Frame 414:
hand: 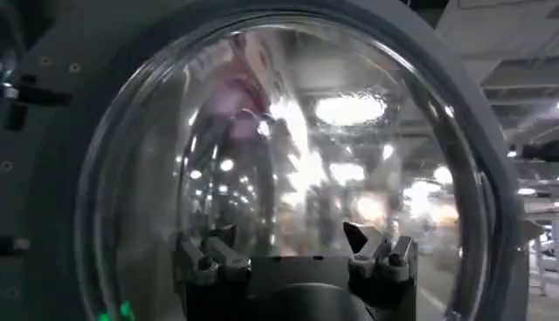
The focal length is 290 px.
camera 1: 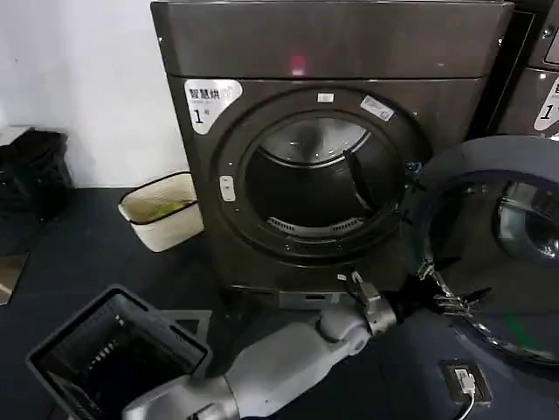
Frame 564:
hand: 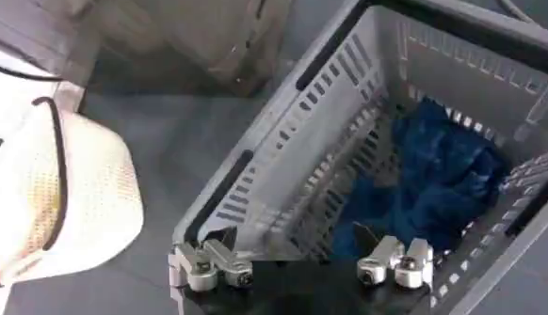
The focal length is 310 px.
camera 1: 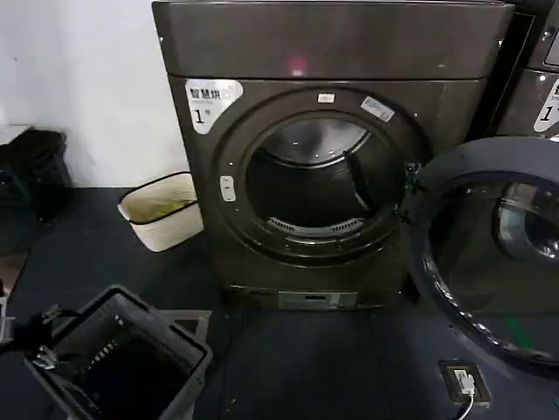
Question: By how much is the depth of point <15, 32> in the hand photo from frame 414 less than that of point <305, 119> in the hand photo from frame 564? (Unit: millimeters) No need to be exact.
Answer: 168 mm

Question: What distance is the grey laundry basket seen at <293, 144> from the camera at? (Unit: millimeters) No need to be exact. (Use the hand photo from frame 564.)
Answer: 437 mm

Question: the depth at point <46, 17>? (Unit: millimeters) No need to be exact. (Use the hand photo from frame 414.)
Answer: 272 mm

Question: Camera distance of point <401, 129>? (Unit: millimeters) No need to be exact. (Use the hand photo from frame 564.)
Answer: 468 mm

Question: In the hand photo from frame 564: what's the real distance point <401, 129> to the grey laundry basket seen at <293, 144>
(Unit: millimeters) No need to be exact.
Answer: 172 mm

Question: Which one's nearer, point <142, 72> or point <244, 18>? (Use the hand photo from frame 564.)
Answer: point <244, 18>

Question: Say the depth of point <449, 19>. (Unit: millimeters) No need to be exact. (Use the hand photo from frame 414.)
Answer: 3806 mm

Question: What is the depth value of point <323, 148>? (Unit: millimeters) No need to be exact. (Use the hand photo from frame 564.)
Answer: 486 mm

